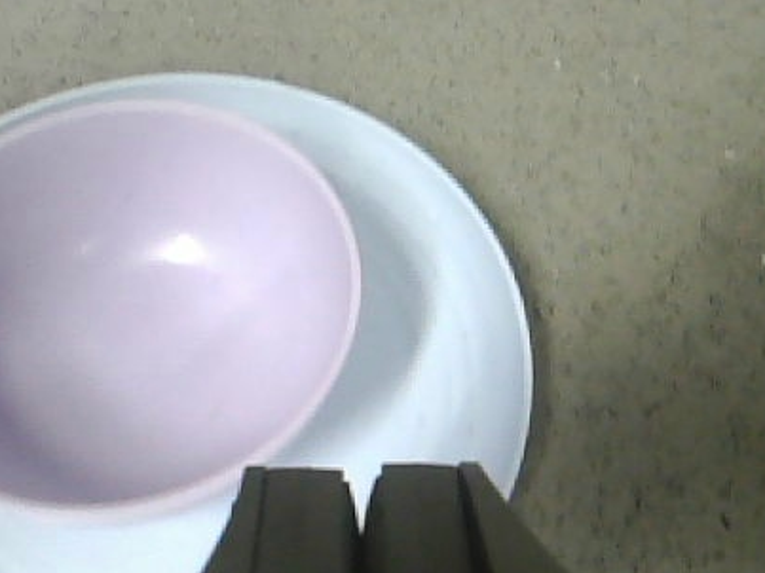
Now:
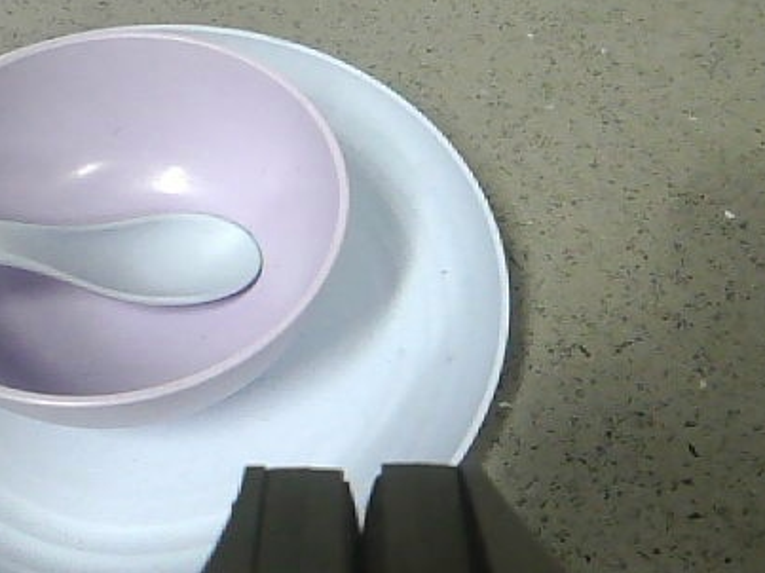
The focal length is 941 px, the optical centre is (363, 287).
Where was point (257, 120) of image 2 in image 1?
[269, 185]
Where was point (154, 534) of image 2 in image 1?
out of view
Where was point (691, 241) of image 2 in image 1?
[727, 292]
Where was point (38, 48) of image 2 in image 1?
[43, 116]
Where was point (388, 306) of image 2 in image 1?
[407, 373]
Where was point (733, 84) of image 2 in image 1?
out of view
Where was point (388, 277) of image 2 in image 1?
[407, 342]
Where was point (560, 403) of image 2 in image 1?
[588, 474]
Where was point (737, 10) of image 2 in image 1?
out of view
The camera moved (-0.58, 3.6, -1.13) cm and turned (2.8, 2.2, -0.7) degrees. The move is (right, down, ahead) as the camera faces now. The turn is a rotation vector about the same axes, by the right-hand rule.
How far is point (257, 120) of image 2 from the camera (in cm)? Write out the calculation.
Match in image 1: (269, 185)
Lens distortion: small
With the camera's turn undone = (269, 185) rotated by (-2.8, -2.2, 0.7) degrees = (234, 230)
Parallax in y = 230 − 120 = 110 px
Pixels from centre = 230 − 287 = -57 px
Depth = (focal length × move down − pixels from centre × move ahead) / parallax = (941 × 3.6 − (-57) × (-1.13)) / 110 = (3387.6 − 64.41) / 110 = 3323.19 / 110 = 30.2 cm
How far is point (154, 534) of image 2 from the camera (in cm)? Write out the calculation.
Match in image 1: out of view, so can't triangulate
Depth by eye ≈ 26.5 cm
